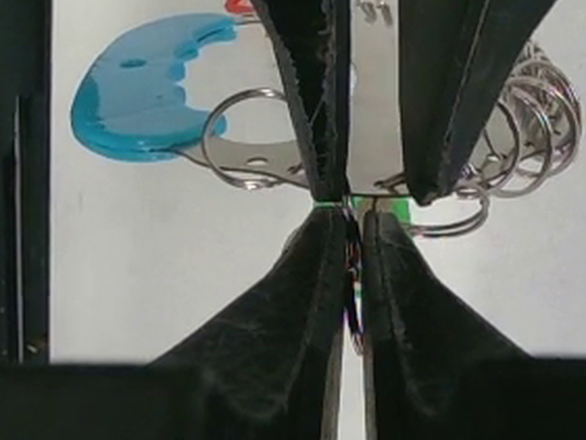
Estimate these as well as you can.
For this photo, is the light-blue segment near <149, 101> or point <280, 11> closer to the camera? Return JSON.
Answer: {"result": "point <280, 11>"}
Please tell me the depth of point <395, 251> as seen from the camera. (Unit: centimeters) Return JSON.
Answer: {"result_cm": 11.9}
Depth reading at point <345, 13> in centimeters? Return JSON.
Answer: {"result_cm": 10.1}
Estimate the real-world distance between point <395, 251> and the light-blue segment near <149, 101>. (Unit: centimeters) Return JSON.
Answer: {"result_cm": 10.2}
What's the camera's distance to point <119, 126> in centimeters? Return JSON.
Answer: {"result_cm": 19.5}
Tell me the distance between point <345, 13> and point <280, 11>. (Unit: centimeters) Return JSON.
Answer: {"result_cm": 1.1}
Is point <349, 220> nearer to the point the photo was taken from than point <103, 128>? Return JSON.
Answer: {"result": true}
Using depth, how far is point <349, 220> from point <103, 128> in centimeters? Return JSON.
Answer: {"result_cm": 7.6}
